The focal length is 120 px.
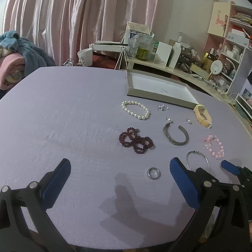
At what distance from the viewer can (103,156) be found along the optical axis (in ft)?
0.649

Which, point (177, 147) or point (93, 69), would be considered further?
point (93, 69)

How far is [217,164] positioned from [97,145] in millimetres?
296

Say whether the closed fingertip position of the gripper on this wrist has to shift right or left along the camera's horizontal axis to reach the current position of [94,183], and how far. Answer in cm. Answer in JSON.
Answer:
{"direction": "left", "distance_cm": 4.2}

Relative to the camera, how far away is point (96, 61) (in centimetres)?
72.7

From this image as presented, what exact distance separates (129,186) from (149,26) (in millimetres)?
1202

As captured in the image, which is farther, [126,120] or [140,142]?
[126,120]

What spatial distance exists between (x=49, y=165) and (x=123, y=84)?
1.120 ft

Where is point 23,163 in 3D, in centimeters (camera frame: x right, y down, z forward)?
(-18.2, 6.7, 14.5)

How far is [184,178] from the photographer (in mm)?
80

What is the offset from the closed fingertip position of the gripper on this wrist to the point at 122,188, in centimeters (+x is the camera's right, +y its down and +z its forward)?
(0.1, 6.0, 3.3)

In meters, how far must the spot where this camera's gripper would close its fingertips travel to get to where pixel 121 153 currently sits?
0.080

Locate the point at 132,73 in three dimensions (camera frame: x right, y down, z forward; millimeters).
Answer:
(28, -226, 480)

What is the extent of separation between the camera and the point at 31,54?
0.558 metres

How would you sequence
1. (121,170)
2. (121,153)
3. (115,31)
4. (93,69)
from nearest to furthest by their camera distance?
(121,170) < (121,153) < (93,69) < (115,31)

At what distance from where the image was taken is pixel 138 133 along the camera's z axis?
0.251 metres

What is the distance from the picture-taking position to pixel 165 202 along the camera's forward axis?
15.5 centimetres

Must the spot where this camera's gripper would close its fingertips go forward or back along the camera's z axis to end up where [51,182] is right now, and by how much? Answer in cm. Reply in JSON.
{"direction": "back", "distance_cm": 6.4}

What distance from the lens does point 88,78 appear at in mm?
395

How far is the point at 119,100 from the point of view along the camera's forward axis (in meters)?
0.323

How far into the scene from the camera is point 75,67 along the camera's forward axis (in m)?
0.464

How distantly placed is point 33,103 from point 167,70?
862mm

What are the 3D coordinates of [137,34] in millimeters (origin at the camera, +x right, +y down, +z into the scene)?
(98, -701, 712)

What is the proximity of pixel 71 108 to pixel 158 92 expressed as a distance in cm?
30.3

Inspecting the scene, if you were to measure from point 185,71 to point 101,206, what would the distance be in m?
1.170

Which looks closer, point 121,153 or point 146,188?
point 146,188

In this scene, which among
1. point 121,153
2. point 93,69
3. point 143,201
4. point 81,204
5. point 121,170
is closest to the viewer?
point 81,204
